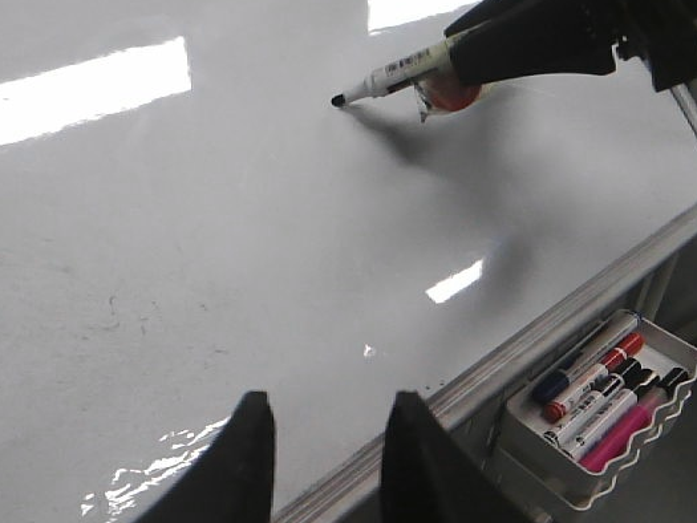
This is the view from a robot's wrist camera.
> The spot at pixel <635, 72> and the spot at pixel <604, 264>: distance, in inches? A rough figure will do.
About 7 inches.
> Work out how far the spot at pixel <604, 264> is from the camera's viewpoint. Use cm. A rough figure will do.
About 42 centimeters.
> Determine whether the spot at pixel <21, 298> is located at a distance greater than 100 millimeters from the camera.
Yes.
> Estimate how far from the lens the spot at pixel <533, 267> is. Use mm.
About 389 millimeters.
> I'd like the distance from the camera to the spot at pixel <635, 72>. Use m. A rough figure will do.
About 0.50 meters.
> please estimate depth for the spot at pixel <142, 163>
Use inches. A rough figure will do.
About 11 inches.
